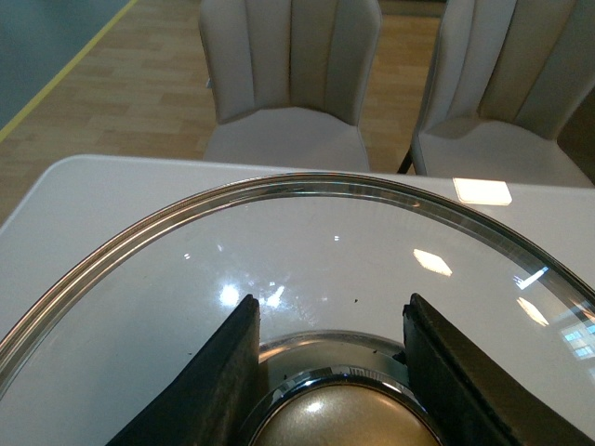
**Camera distance of the surface at x=358, y=111?**
112.9 cm

**depth from camera for the surface at x=416, y=190**
17.4 cm

**Guess how far the surface at x=51, y=172 is from the lens.**
55.5 cm

**Depth reading at the surface at x=111, y=348?**
15.6 cm

**What is the depth value of the surface at x=452, y=335?**
8.0 cm

**From the camera, how far is the surface at x=386, y=255?**
17.2 cm

**Determine whether the surface at x=278, y=249 is located at a distance greater than 8 cm from the camera. (Y/N)**
Y

